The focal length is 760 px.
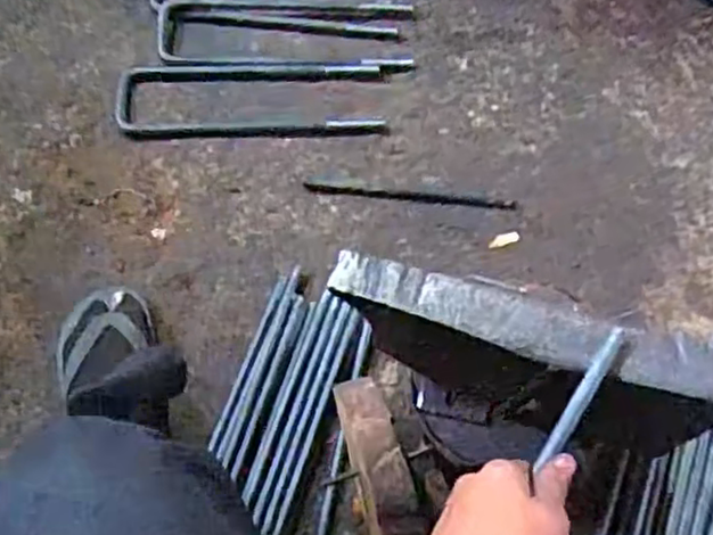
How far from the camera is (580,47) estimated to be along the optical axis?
45.35 inches

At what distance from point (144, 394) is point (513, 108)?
0.635 metres

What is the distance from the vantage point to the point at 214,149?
102.9cm

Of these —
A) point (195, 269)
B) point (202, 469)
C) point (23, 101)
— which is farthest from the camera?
point (23, 101)

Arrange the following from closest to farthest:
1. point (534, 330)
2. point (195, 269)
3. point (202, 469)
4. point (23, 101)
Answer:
1. point (534, 330)
2. point (202, 469)
3. point (195, 269)
4. point (23, 101)

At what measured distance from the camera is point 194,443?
0.839 meters

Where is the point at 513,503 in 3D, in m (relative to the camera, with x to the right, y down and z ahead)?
(0.089, 0.135, 0.432)

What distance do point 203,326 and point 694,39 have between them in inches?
33.92

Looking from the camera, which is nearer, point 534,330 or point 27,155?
point 534,330

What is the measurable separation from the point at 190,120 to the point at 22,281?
1.015 ft

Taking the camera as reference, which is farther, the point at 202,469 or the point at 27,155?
the point at 27,155

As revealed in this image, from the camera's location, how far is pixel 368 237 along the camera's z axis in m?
0.985

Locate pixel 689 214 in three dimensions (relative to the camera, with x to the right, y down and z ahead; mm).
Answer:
(446, -71, 1016)

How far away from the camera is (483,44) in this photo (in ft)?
3.698

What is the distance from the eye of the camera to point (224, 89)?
1081 mm

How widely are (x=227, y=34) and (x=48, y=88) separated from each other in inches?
10.36

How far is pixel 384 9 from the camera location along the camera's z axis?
1.149 meters

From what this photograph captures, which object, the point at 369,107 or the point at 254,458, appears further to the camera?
the point at 369,107

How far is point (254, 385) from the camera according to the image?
86.1 centimetres

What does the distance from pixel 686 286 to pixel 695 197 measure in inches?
5.60

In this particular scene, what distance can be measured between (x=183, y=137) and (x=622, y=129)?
0.618 m

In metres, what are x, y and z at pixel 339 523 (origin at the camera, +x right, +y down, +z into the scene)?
(-0.018, 0.280, 0.830)

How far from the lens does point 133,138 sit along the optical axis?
40.61 inches
